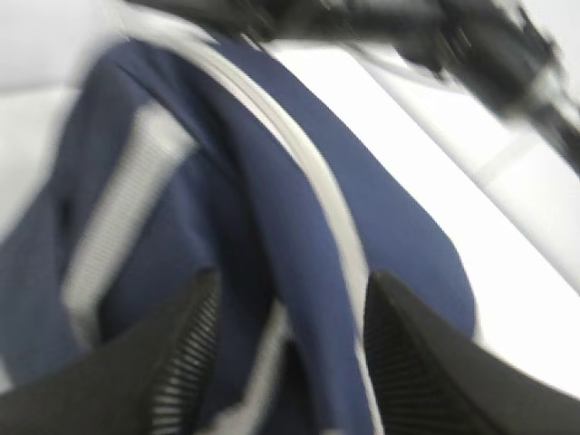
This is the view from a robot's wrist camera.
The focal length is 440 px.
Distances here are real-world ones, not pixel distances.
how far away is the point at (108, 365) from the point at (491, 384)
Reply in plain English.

From the point at (491, 384) to the point at (108, 365) it is 5.9 centimeters.

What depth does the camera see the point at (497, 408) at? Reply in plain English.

From the viewpoint of this photo, the point at (497, 408) is 6.1 centimeters away.

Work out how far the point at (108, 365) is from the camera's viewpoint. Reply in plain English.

The camera sees the point at (108, 365) at a depth of 7.0 centimeters.

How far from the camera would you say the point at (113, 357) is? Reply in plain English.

In this image, the depth of the point at (113, 357) is roughly 7.3 centimeters.

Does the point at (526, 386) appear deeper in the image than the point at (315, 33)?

No

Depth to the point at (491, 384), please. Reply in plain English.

The z-distance from the camera to the point at (491, 384) is 6.8 centimeters.

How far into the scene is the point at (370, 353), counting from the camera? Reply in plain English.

The depth of the point at (370, 353) is 11.3 centimeters.

